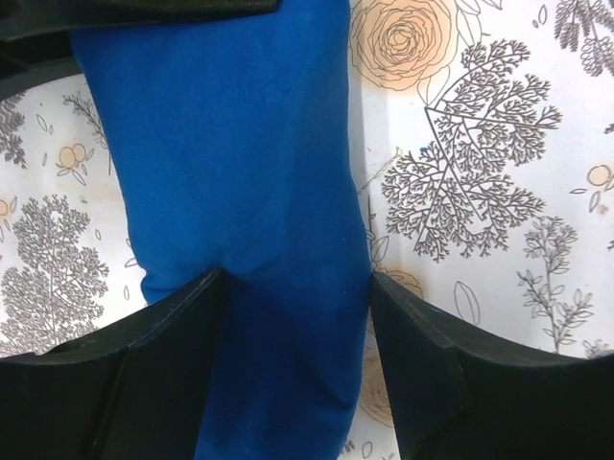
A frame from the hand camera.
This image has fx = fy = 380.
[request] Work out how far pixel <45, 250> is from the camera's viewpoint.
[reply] 19.9cm
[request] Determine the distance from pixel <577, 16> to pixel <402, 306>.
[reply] 12.2cm
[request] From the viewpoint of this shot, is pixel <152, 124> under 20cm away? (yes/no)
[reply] Yes
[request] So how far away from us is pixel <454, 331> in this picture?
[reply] 8.6cm
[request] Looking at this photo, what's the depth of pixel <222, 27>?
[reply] 12.7cm
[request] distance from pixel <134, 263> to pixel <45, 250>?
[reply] 5.5cm
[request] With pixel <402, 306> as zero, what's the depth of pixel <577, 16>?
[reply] 2.7cm
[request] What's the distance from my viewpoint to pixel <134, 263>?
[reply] 18.7cm
